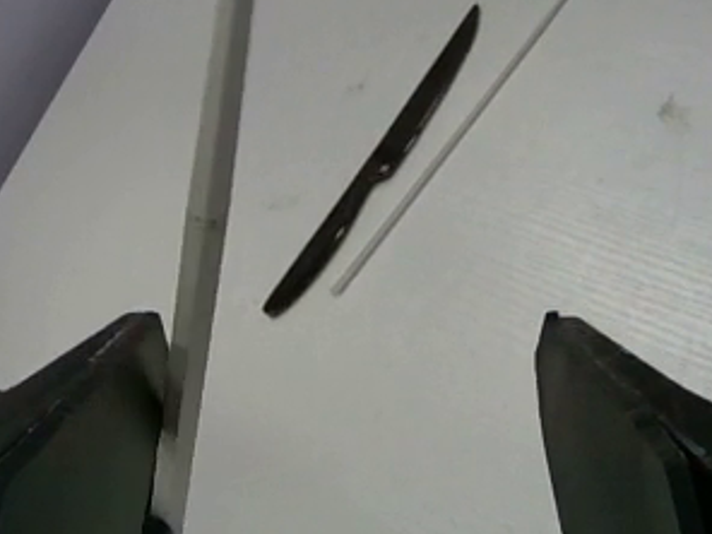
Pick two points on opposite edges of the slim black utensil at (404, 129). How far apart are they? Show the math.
Real span ≈ 20.4 cm
Opposite edges: (274, 317), (478, 25)
Apparent span = √((478 − 274)² + (317 − 25)²) = 356 px
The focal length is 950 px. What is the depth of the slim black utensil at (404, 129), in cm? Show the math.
Distance = focal length × real span ÷ apparent span = 950 × 20.4 ÷ 356 = 54.4 cm
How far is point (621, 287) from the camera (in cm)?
43.8
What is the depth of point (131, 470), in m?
0.130
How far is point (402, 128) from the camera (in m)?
0.543
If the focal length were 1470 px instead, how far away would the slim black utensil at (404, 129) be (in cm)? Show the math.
Distance = focal length × real span ÷ apparent span = 1470 × 20.4 ÷ 356 = 84.2 cm
